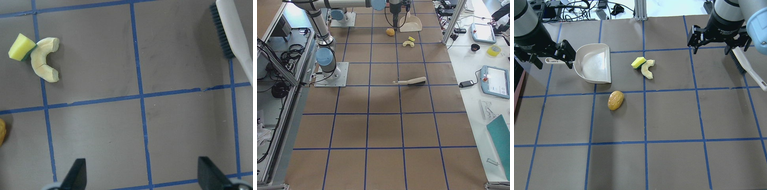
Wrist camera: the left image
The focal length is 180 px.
What's the range from the camera to the yellow sponge wedge @ column 21, row 47?
A: 16 in B: 8 in
A
How distant is the yellow sponge wedge @ column 21, row 47 from the beige brush @ column 233, row 32?
A: 27 in B: 19 in C: 13 in D: 9 in
B
How long is the yellow sponge wedge @ column 21, row 47, measured along its longest visible side?
A: 11 in B: 7 in C: 4 in D: 2 in
D
